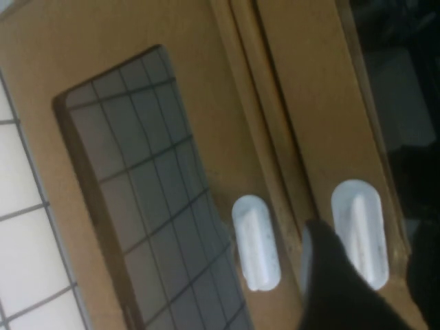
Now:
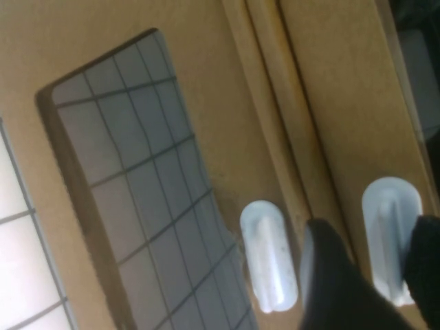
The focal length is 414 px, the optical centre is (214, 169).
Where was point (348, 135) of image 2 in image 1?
[323, 138]
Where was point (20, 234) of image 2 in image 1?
[35, 225]
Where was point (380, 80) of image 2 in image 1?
[348, 94]
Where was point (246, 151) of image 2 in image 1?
[238, 151]
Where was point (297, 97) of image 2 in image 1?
[281, 106]
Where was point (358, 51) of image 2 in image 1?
[330, 70]
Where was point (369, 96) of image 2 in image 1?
[339, 107]
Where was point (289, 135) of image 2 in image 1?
[274, 138]
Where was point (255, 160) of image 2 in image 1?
[246, 159]
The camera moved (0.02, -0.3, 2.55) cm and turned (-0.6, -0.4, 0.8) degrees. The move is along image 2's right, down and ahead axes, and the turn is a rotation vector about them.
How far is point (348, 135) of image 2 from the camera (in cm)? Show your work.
In image 1: (323, 138)
Lens distortion: small
Without the rotation = (323, 138) rotated by (0.6, 0.4, -0.8) degrees = (326, 132)
Parallax in x = 326 - 348 = -22 px
Pixels from centre = 326 - 214 = 112 px
Depth = (focal length * move right - pixels from centre * move ahead) / parallax = (414 * 0.02 - 112 * 2.55) / (-22) = (8.28 - 285.6) / (-22) = -277.32 / (-22) = 12.6 cm
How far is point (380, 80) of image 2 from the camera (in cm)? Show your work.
In image 1: (348, 94)
Lens distortion: small
Without the rotation = (348, 94) rotated by (0.6, 0.4, -0.8) degrees = (350, 87)
Parallax in x = 350 - 380 = -30 px
Pixels from centre = 350 - 214 = 136 px
Depth = (focal length * move right - pixels from centre * move ahead) / parallax = (414 * 0.02 - 136 * 2.55) / (-30) = (8.28 - 346.8) / (-30) = -338.52 / (-30) = 11.3 cm
